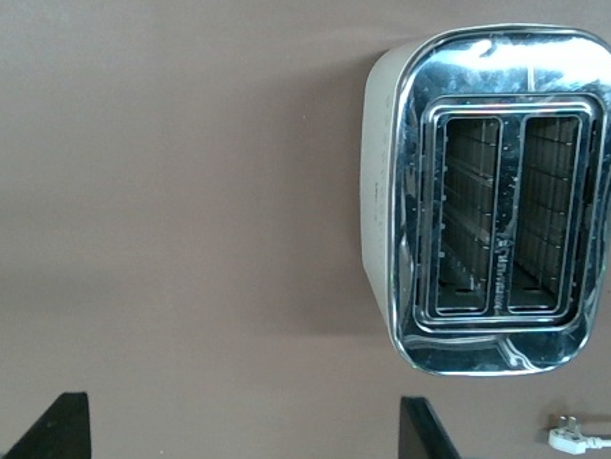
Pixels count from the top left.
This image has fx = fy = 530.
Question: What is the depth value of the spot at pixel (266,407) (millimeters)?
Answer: The camera is 608 mm from the spot at pixel (266,407).

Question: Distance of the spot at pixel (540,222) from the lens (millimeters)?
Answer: 403 mm, roughly.

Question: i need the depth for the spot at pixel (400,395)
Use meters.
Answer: It's roughly 0.608 m from the lens.

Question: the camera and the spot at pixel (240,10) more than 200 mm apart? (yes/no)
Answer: yes

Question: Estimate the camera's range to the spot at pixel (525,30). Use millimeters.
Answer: Maybe 335 mm.

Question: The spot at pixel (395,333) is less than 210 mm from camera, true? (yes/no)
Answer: no

